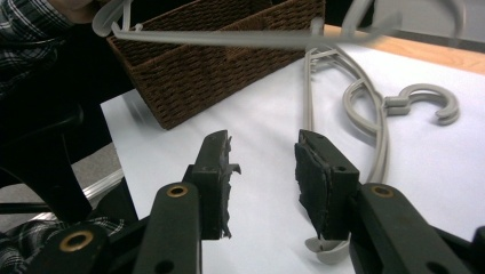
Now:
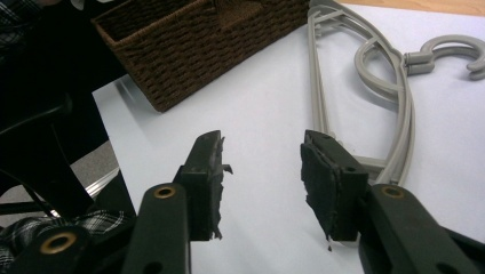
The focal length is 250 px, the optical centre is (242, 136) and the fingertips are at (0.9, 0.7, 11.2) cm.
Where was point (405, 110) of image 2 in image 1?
[381, 147]
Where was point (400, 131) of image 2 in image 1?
[376, 165]
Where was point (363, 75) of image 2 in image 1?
[349, 113]
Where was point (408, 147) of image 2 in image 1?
[382, 179]
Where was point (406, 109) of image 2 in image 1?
[382, 146]
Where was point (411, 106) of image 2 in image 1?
[387, 144]
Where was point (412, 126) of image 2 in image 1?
[386, 161]
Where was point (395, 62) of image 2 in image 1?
[377, 103]
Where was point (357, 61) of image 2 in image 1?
[345, 98]
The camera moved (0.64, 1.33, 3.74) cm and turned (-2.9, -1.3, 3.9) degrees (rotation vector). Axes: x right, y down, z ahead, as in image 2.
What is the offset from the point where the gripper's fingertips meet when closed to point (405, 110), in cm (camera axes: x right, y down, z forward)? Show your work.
In image 1: (381, 147)
Lens distortion: small
Corrected for the turn = (381, 147) rotated by (2.9, 1.3, -3.9) degrees = (389, 125)
Parallax in x = 389 − 405 = -16 px
Pixels from centre = 389 − 242 = 147 px
Depth = (focal length × move right − pixels from centre × move ahead) ÷ parallax = (250 × 0.64 − 147 × 3.74) ÷ (-16) = (160 − 549.78) ÷ (-16) = -389.78 ÷ (-16) = 24.4 cm
Right of the camera ≈ 16.1 cm
Down from the camera ≈ -2.6 cm
Offset = (right, down, depth) − fingertips = (16.1, -2.6, 24.4) − (0.9, 0.7, 11.2) = (15.2, -3.3, 13.2) cm
Between the fingers? no
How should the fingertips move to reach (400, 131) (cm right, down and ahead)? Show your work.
In image 1: (376, 165)
Lens distortion: small
Corrected for the turn = (376, 165) rotated by (2.9, 1.3, -3.9) degrees = (384, 143)
Parallax in x = 384 − 400 = -16 px
Pixels from centre = 384 − 242 = 142 px
Depth = (focal length × move right − pixels from centre × move ahead) ÷ parallax = (250 × 0.64 − 142 × 3.74) ÷ (-16) = (160 − 531.08) ÷ (-16) = -371.08 ÷ (-16) = 23.2 cm
Right of the camera ≈ 14.9 cm
Down from the camera ≈ -0.5 cm
Offset = (right, down, depth) − fingertips = (14.9, -0.5, 23.2) − (0.9, 0.7, 11.2) = (14.0, -1.2, 12.0) cm
Between the fingers? no
